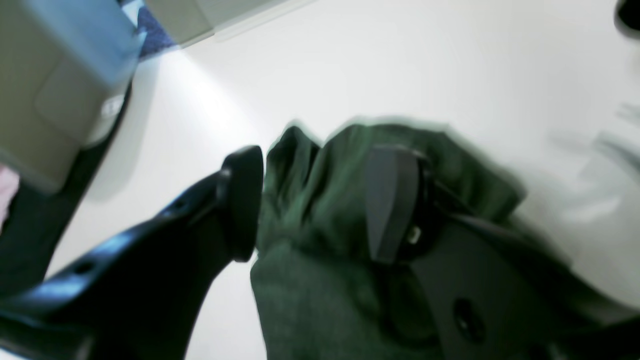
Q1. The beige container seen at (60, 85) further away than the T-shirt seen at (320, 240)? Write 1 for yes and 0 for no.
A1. 1

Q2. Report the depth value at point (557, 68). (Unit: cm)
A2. Depth: 25.8 cm.

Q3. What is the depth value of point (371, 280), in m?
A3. Looks like 0.190 m.

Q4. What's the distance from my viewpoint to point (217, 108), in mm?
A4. Maybe 423 mm.

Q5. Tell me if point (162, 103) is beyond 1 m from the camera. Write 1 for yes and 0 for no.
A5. 0

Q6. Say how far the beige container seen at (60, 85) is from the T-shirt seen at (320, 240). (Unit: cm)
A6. About 60.1 cm, straight-line.

